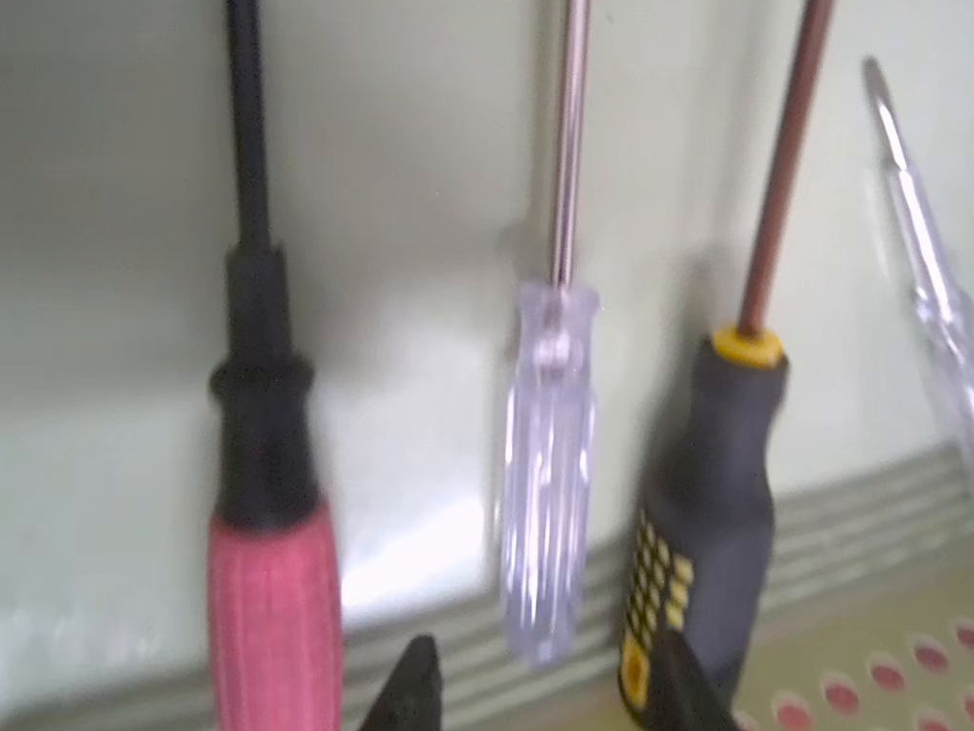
Left or right of the claw is the pink-handled screwdriver at pixel column 274, row 644?
=> Pretty sure it's left.
Give the along-axis distance from the fingertip plane to the pink-handled screwdriver at pixel column 274, row 644. Measure in inches.
=> Something like 0.4 inches.
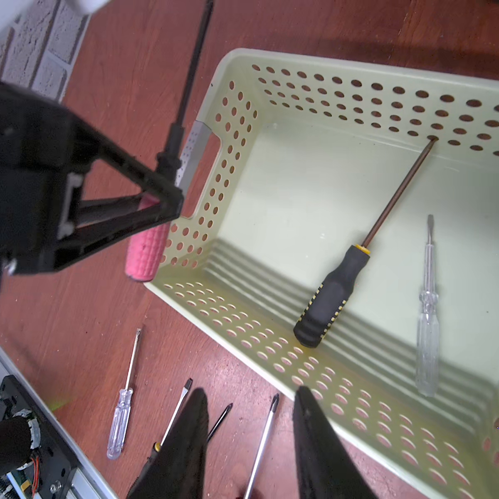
Left or right of the claw is the black-and-yellow screwdriver at pixel column 324, row 302?
=> Pretty sure it's right.
Give the along-axis distance from the fingertip plane to the black-and-yellow screwdriver at pixel column 324, row 302. Measure in inches.
=> Something like 5.1 inches.
